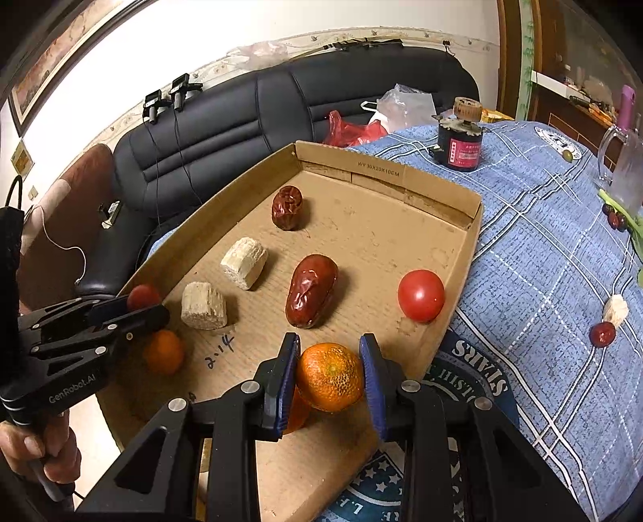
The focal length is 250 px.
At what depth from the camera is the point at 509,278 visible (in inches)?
6.31

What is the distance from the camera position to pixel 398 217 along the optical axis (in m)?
0.210

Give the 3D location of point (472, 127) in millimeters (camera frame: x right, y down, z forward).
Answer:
(171, -176, 216)

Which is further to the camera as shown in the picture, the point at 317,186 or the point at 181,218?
the point at 181,218

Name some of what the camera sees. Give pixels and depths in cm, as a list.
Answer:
- cardboard tray (402,180): 20.2 cm
- orange (330,377): 9.7 cm

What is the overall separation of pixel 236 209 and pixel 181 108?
99.2 centimetres

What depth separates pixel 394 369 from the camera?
0.296ft

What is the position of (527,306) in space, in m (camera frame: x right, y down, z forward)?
(0.153, 0.023, 0.144)

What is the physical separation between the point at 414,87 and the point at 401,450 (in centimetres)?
120.9

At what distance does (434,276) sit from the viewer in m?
0.141

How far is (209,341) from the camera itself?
0.157 meters

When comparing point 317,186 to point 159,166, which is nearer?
point 317,186

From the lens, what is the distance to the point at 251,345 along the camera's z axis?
0.153 metres

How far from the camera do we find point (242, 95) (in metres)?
0.756

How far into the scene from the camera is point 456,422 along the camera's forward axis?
0.063 m

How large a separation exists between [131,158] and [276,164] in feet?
3.651

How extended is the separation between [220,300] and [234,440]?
117 mm

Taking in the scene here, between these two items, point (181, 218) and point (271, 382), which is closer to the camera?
point (271, 382)
